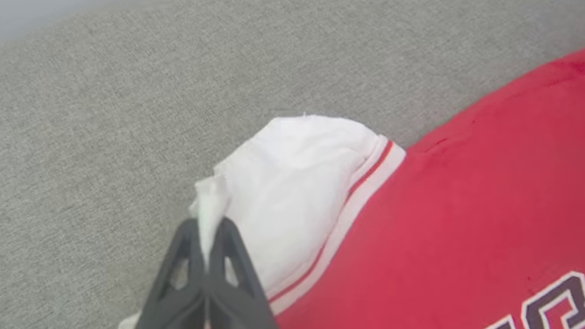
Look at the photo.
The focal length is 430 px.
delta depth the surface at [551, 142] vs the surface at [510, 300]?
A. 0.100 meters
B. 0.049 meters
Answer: B
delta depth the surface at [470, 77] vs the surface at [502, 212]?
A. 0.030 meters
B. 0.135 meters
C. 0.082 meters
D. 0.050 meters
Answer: D
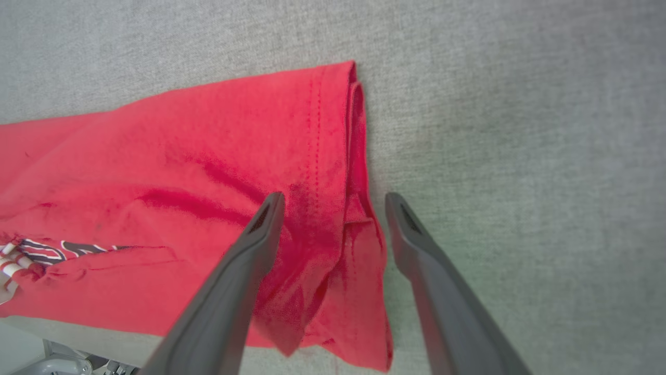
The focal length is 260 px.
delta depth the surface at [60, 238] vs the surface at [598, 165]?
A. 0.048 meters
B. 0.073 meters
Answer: B
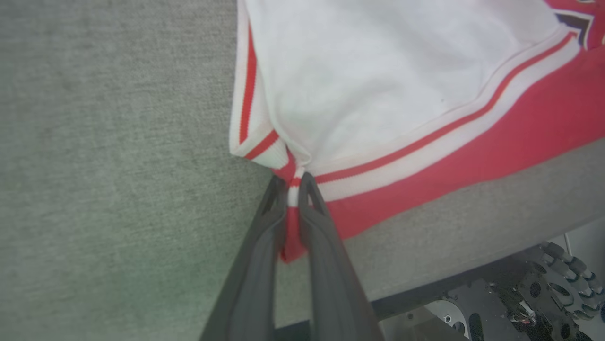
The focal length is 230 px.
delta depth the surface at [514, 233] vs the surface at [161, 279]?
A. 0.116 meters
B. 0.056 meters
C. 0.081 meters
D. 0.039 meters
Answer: D
